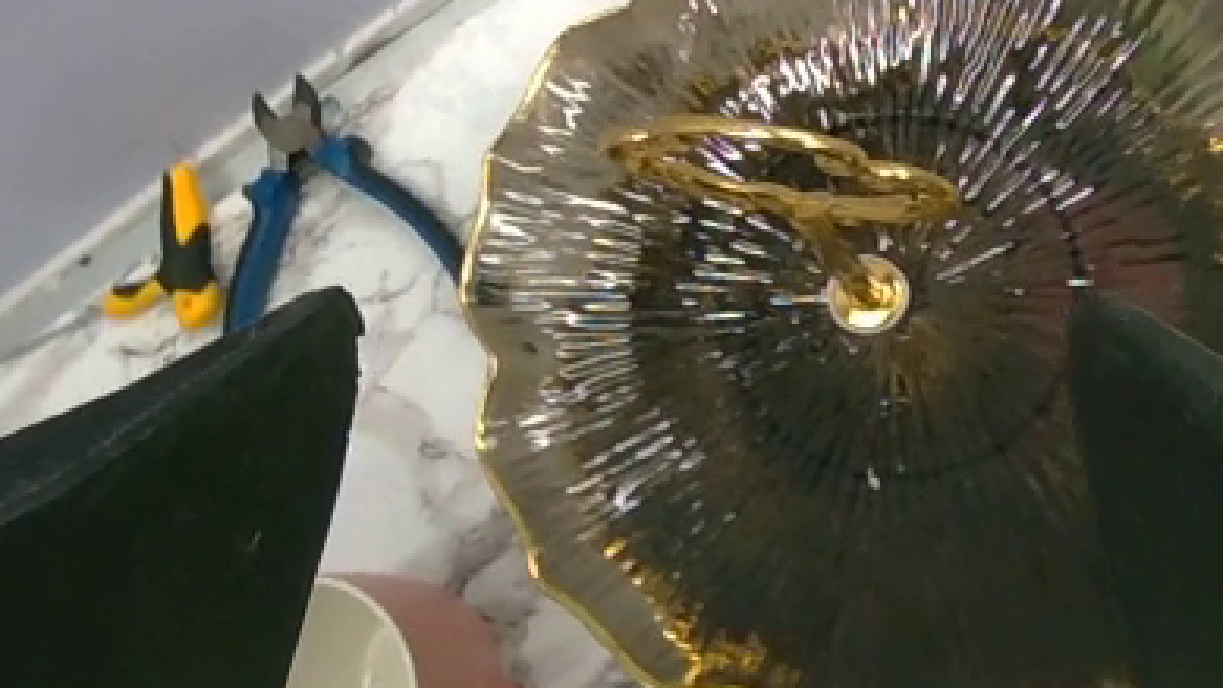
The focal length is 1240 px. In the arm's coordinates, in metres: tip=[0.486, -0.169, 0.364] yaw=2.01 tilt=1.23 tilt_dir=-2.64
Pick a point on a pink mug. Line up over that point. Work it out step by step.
Pink mug: at (366, 686)
Going straight down, the gripper lands at: (826, 438)
Offset right in the picture ≈ -0.196 m
Offset up in the picture ≈ -0.058 m
Picture right, in the arm's axes = (cos(yaw), sin(yaw)) = (cos(2.01), sin(2.01)) = (-0.425, 0.905)
Picture up, in the arm's axes = (-sin(yaw), cos(yaw)) = (-0.905, -0.425)
Move = offset right × picture right + offset up × picture up = -0.196 × (-0.425, 0.905) + (-0.058) × (-0.905, -0.425) = (0.136, -0.153) m
Target = tip + move = (0.486, -0.169) + (0.136, -0.153) = (0.622, -0.322) m
Length of the move = √(0.136² + (-0.153)²) = 0.205 m
Already lined up (within 0.02 m)? 0.205 ≥ 0.02, so no
